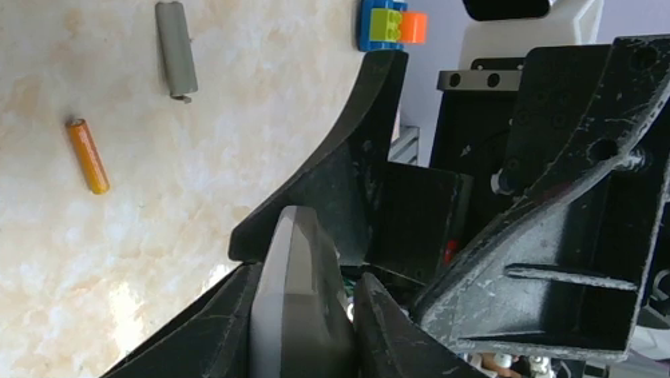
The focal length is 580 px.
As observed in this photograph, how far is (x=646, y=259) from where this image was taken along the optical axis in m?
0.18

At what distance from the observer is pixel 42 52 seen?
0.28m

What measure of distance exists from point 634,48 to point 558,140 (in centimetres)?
3.8

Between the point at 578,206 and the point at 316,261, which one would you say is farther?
the point at 578,206

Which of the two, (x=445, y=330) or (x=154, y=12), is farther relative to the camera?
(x=154, y=12)

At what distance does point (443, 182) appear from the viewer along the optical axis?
9.67 inches

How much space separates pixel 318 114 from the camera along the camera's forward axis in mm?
569

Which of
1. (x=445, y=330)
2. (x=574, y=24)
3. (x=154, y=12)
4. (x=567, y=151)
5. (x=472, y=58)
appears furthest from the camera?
(x=154, y=12)

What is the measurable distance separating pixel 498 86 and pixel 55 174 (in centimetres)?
22.2

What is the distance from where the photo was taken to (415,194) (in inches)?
10.02

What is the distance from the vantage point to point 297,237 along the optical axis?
0.14 meters

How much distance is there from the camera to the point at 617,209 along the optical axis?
7.27 inches

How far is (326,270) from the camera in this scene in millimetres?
130

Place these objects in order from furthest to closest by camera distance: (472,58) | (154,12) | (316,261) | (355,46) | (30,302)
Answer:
(355,46) → (154,12) → (30,302) → (472,58) → (316,261)

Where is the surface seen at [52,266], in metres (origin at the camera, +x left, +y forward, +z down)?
(0.153, 0.302, 0.042)

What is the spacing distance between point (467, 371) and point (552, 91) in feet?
0.50

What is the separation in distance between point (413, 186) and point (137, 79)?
0.609ft

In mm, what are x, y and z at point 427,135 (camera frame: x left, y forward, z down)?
(-135, 867, -78)

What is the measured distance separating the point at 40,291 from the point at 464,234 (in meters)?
0.22

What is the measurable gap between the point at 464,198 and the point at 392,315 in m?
0.14

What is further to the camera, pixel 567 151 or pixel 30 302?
pixel 30 302

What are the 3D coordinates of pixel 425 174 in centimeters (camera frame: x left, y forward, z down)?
(-3.9, 25.2, -0.6)

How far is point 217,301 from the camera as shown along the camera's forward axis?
118mm
